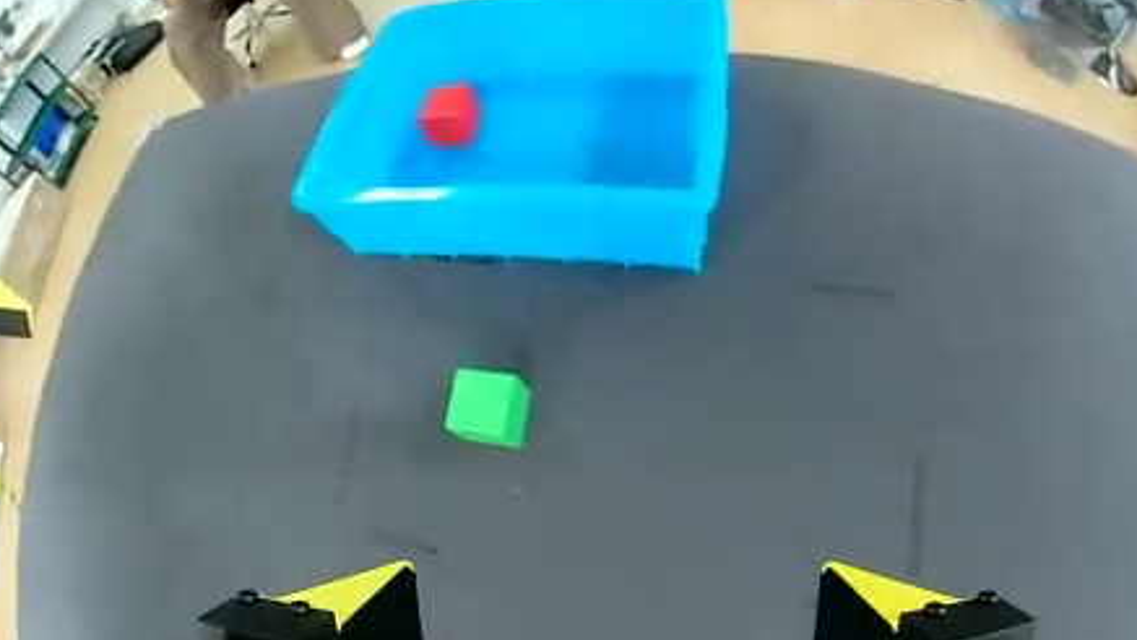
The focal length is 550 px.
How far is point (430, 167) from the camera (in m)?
0.33
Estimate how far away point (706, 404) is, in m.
0.27
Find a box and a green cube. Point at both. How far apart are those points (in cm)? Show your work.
Box: pixel (513, 227), depth ≈ 26.3 cm
Green cube: pixel (487, 409), depth ≈ 24.8 cm
Offset across the image ≈ 9.0 cm
Depth offset = 26.3 − 24.8 = 1.5 cm
Straight-line distance = √(offset across the image² + depth offset²) = √(9.0² + 1.5²) = 9.1 cm
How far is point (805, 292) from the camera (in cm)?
28.0
